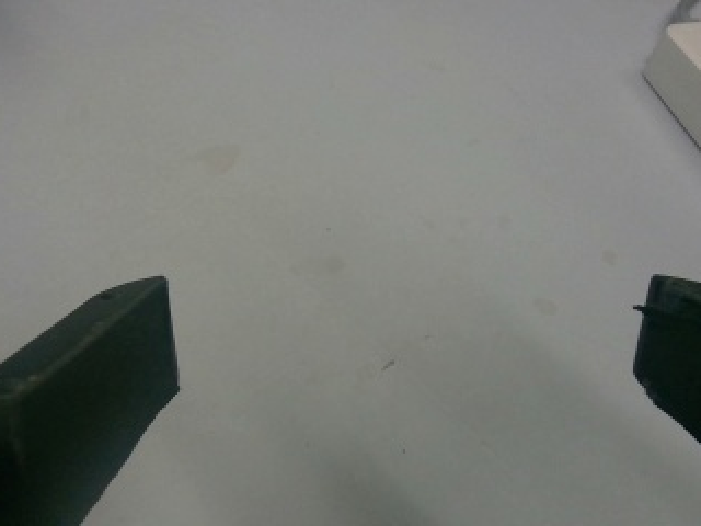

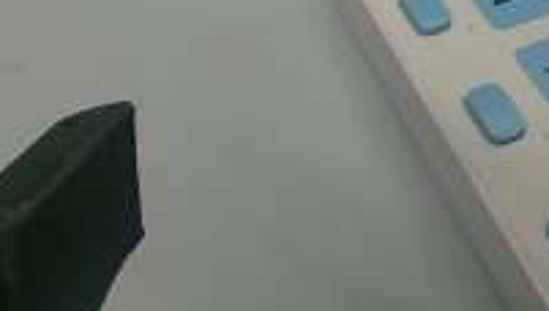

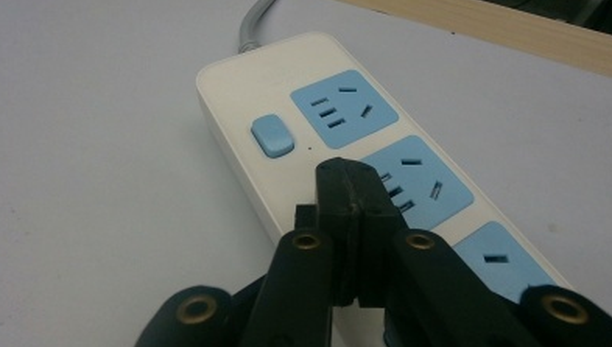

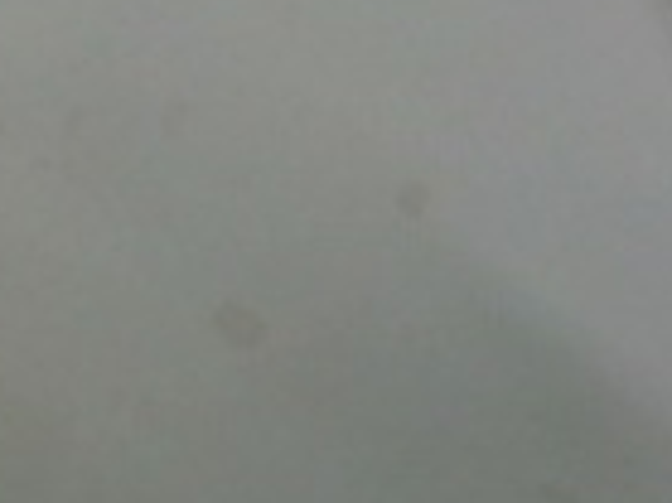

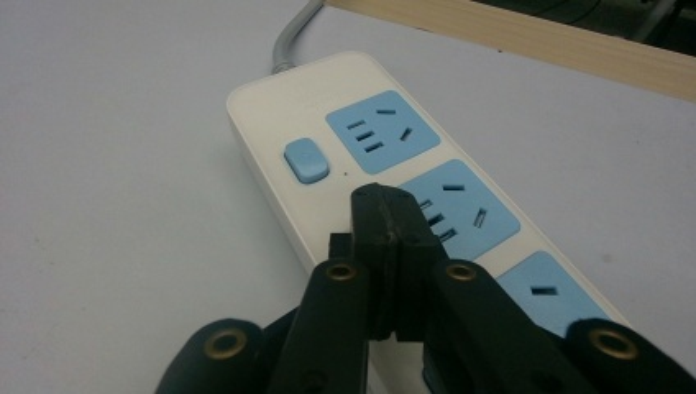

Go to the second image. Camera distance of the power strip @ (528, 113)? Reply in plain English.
Estimated at 0.162 m.

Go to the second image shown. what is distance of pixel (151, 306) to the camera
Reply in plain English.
0.180 m from the camera.

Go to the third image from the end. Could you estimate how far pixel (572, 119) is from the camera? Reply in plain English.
0.180 m.

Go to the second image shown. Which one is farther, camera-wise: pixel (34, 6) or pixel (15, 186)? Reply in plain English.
Pixel (34, 6) is further away.

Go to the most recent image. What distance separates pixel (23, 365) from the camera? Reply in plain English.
Roughly 0.114 m from the viewpoint.

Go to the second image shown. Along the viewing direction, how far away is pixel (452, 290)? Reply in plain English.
0.172 m.

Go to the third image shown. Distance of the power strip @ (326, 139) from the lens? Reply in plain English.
About 0.128 m from the camera.

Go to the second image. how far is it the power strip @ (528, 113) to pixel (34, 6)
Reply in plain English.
Estimated: 0.195 m.

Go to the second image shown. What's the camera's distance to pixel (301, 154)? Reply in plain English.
Pixel (301, 154) sits about 0.198 m away.

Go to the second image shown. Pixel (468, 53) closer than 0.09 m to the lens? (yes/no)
no

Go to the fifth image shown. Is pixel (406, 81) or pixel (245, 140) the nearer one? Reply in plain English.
Pixel (245, 140) is nearer.

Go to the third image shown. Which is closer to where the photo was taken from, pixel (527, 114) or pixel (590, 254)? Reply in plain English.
Pixel (590, 254) is closer to the camera.

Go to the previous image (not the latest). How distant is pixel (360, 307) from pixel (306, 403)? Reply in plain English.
About 0.021 m.

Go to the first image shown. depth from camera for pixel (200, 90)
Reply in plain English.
It's about 0.276 m away.

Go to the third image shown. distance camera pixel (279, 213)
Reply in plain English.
The camera is 0.111 m from pixel (279, 213).

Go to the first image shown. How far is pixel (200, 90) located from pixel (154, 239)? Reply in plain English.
About 0.109 m, straight-line.

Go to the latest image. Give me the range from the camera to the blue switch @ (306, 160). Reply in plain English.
Roughly 0.125 m from the viewpoint.

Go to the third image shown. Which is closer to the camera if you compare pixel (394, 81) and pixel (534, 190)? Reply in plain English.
That would be pixel (534, 190).

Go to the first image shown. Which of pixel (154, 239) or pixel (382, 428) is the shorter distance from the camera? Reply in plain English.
Pixel (382, 428) is closer to the camera.

